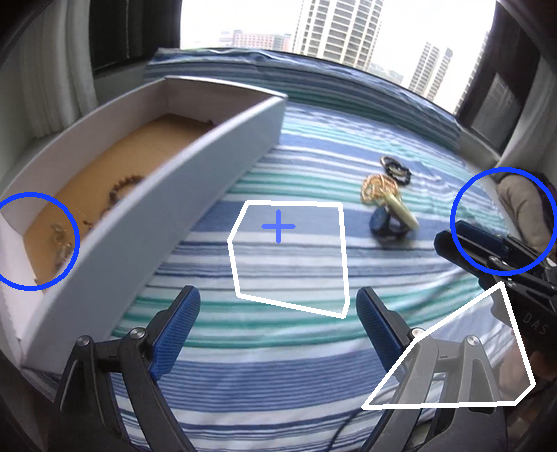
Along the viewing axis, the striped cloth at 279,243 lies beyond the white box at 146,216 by 96 mm.
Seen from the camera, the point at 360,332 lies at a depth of 205 mm.
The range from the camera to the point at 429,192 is 395 mm.
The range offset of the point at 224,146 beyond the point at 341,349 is 38 mm.
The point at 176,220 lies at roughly 210 mm from the camera.
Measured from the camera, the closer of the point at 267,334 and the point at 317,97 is the point at 267,334.
